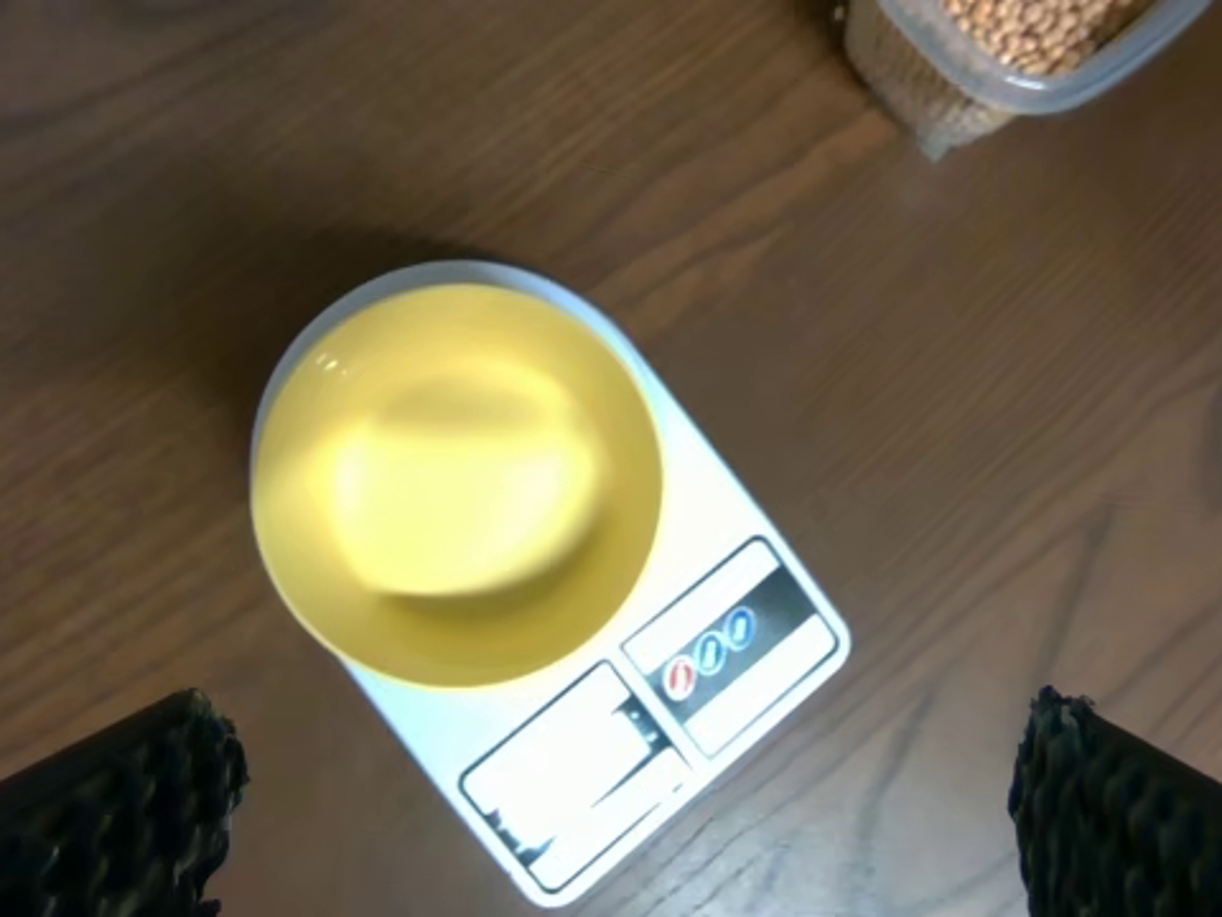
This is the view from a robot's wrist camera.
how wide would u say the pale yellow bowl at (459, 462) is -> 120 mm.
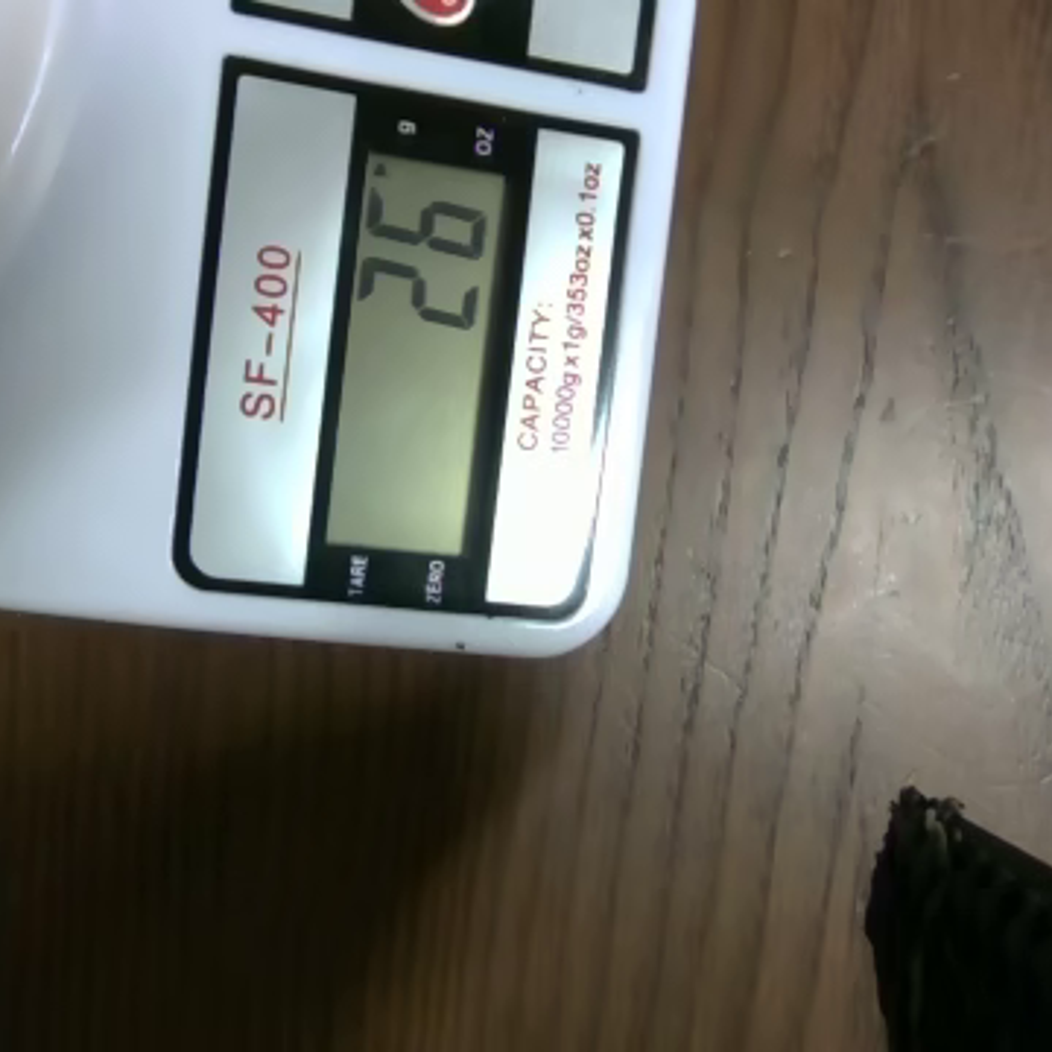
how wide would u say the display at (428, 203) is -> 19 mm.
